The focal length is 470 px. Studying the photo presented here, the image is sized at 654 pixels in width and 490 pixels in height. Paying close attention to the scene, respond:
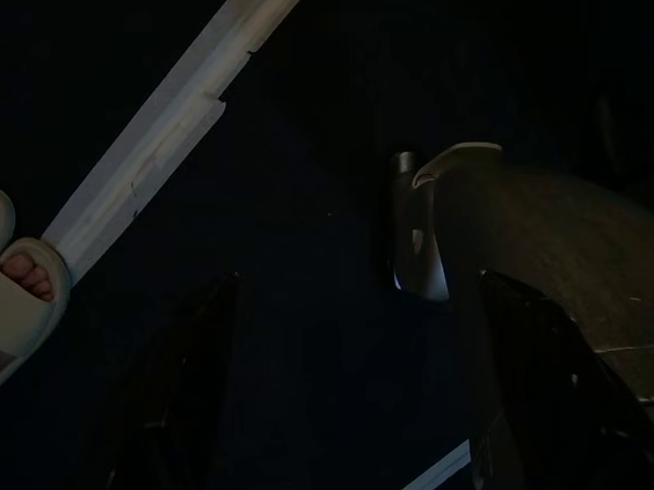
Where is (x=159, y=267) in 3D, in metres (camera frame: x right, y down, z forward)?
(-0.206, 0.027, 0.584)

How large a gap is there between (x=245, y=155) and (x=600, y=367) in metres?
0.526

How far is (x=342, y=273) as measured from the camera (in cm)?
62.1

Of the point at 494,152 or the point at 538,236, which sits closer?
the point at 538,236

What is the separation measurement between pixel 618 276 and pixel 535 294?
0.128 ft

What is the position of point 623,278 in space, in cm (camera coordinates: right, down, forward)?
(7.2, 0.8, 11.4)

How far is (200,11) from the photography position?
516mm

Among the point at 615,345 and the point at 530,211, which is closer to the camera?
the point at 615,345

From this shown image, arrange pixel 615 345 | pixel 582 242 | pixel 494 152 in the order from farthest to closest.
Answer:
pixel 494 152, pixel 582 242, pixel 615 345

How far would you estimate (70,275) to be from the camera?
573 millimetres

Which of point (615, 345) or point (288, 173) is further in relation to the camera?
point (288, 173)

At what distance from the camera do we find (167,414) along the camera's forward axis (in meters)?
0.069

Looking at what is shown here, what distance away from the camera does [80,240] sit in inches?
22.16

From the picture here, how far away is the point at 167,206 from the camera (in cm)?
56.8

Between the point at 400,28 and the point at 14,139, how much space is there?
0.465 metres

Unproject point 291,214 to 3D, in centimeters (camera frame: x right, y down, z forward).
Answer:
(-4.4, -3.8, 59.3)

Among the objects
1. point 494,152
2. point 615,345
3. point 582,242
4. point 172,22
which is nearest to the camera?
point 615,345

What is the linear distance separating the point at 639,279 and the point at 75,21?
1.920 feet

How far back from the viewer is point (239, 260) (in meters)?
0.598

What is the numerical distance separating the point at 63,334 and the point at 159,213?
7.82 inches

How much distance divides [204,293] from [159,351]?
0.96 inches

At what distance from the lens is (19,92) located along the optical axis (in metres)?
0.524

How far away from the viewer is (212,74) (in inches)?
21.04
